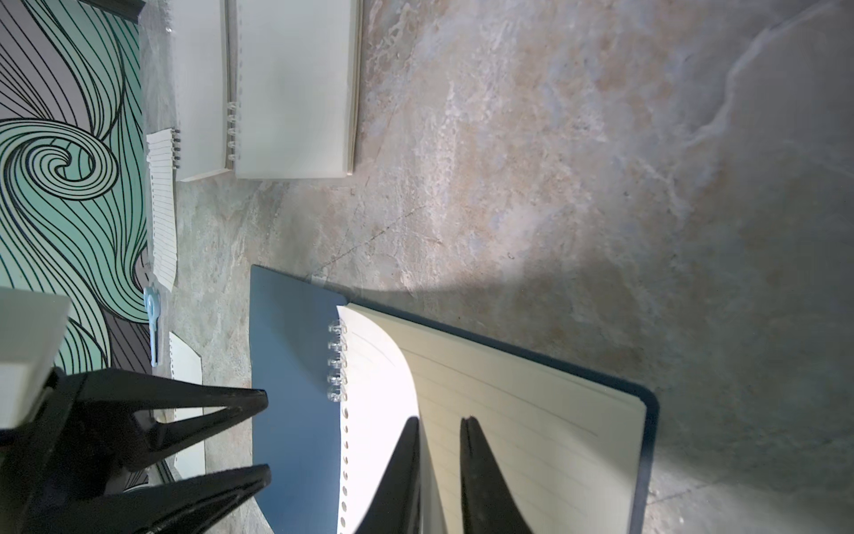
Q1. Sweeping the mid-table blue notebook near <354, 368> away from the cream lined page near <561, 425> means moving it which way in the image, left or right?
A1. left

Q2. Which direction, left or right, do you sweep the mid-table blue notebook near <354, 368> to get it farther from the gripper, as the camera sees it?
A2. left

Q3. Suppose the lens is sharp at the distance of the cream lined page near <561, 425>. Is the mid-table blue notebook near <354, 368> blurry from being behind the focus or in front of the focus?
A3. behind the focus

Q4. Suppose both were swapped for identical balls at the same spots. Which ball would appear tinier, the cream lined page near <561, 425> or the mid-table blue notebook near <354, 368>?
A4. the mid-table blue notebook

